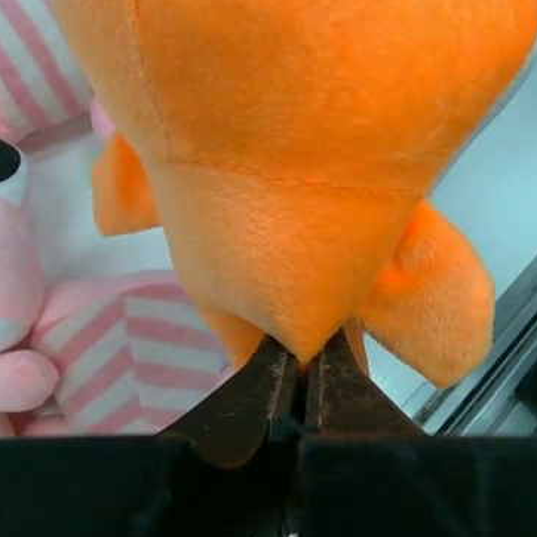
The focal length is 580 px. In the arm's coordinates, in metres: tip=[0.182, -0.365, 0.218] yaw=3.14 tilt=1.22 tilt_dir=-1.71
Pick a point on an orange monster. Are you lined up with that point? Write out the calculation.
Orange monster: at (315, 95)
Going straight down, the gripper lands at: (310, 329)
Gap right in the picture ≈ -0.020 m
Gap up in the picture ≈ 0.023 m
Picture right, in the arm's axes = (cos(yaw), sin(yaw)) = (cos(3.14), sin(3.14)) = (-1.000, 0.002)
Picture up, in the arm's axes = (-sin(yaw), cos(yaw)) = (-0.002, -1.000)
Move = gap right * picture right + gap up * picture up = -0.020 * (-1.000, 0.002) + 0.023 * (-0.002, -1.000) = (0.020, -0.023) m
New position = tip + move = (0.182, -0.365) + (0.020, -0.023) = (0.202, -0.388) m
Distance to move = sqrt(0.020^2 + (-0.023)^2) = 0.030 m
Lined up (within 0.02 m)? 0.030 >= 0.02, so no
